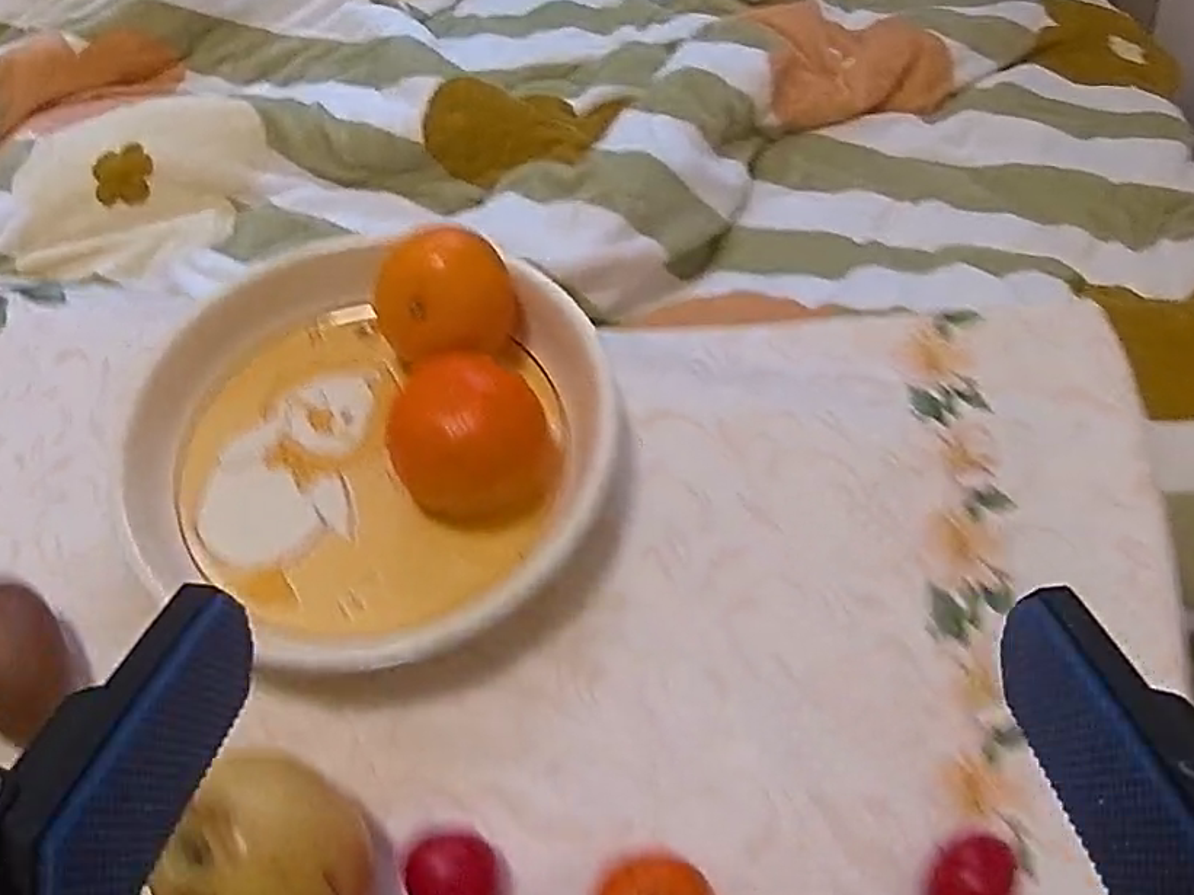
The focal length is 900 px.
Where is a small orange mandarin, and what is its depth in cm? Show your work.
Location: (445, 291)
Edges: (372, 301), (513, 283)
Apparent size = √((513 - 372)² + (301 - 283)²) = 142 px
Actual size ≈ 5.7 cm
Depth = focal length × actual size / apparent size = 900 × 5.7 / 142 = 36.1 cm
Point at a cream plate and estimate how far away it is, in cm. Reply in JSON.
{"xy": [259, 482], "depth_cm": 33.7}
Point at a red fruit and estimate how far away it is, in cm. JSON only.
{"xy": [970, 876], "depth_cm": 22.0}
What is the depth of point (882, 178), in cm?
78.1
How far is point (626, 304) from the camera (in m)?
0.64
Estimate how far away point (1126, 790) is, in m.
0.07
